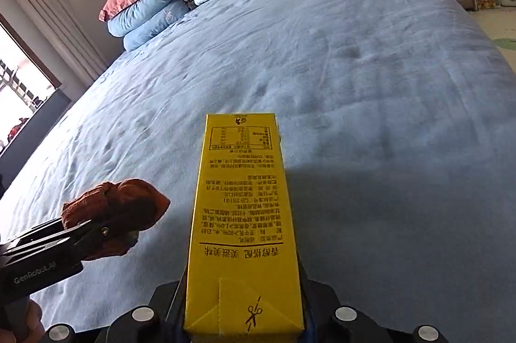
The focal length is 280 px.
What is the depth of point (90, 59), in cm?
199.7
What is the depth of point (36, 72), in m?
1.839
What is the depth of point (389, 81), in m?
0.193
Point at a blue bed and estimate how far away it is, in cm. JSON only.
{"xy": [403, 75], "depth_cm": 18.9}
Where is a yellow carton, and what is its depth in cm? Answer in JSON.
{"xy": [242, 236], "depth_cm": 10.4}
